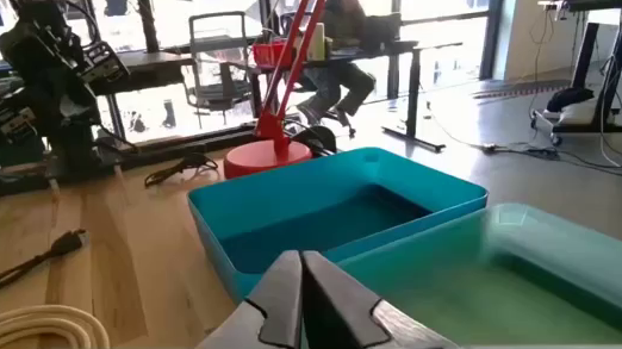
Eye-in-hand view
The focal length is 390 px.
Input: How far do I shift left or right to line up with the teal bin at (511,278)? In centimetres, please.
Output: 20.5 cm to the right
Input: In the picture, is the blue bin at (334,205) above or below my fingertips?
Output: above
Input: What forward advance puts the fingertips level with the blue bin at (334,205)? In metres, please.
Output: 0.374 m
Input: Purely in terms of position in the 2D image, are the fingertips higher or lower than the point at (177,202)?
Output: lower
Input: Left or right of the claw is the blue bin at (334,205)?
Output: right
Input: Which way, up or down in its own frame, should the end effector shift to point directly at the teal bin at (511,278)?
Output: down
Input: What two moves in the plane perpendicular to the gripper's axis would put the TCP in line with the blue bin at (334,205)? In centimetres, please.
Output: 7.4 cm to the right; 13.0 cm down
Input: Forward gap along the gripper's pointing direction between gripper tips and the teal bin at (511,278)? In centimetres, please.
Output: 19.9 cm
